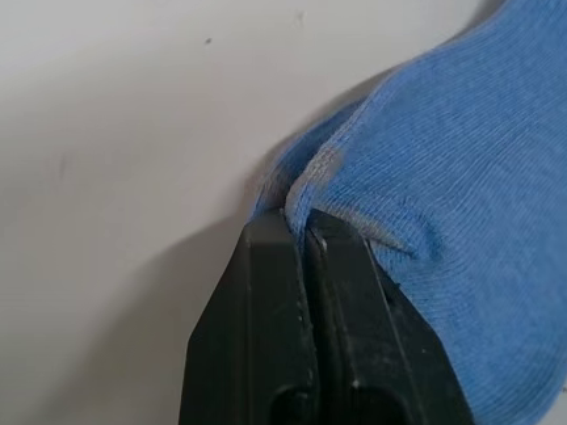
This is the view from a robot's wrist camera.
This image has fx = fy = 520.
Question: Camera distance of the point at <294, 123>?
Answer: ~12.2 centimeters

Question: How far does the point at <171, 117> lie from the point of view of this shot?
Answer: ~10.9 centimeters

Question: Which of the point at <348, 179> and the point at <131, 333> is at the front, depth-wise?
Answer: the point at <131, 333>

Question: depth from camera for the point at <147, 84>
Answer: ~10.9 centimeters

Question: What depth does the camera see the point at <121, 34> at?
Answer: ~10.9 centimeters

Question: For this image, determine the depth of the point at <418, 67>.
Answer: ~13.3 centimeters

